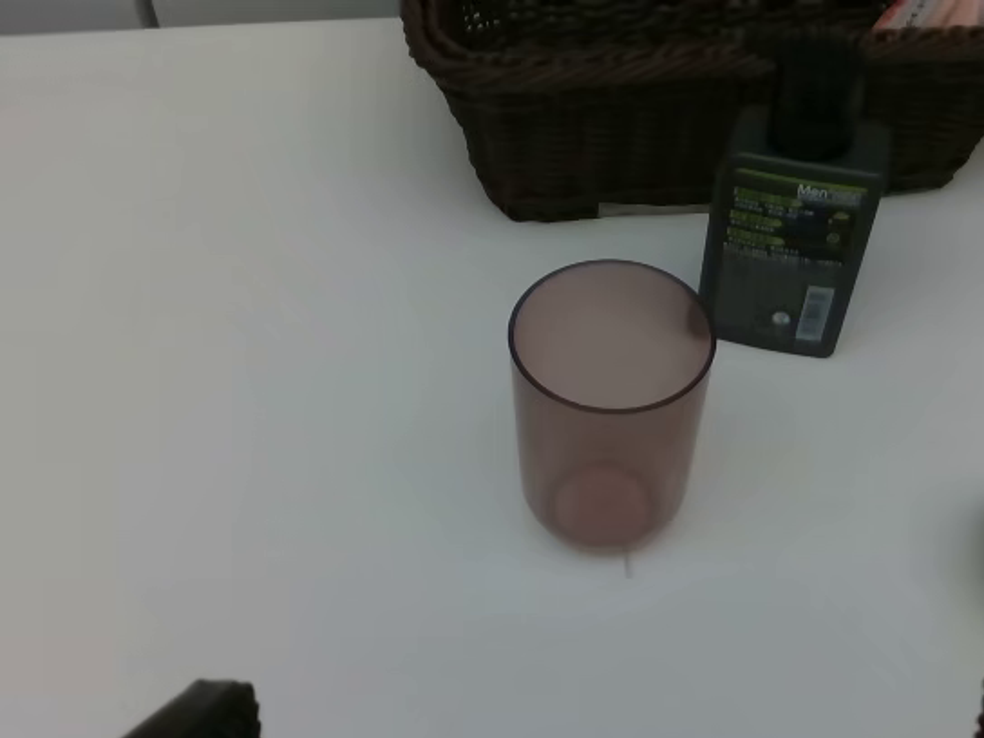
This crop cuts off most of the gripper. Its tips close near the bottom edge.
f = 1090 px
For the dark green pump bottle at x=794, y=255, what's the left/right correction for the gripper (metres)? Right by 0.08 metres.
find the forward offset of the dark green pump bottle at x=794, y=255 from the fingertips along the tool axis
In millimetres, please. 330 millimetres.
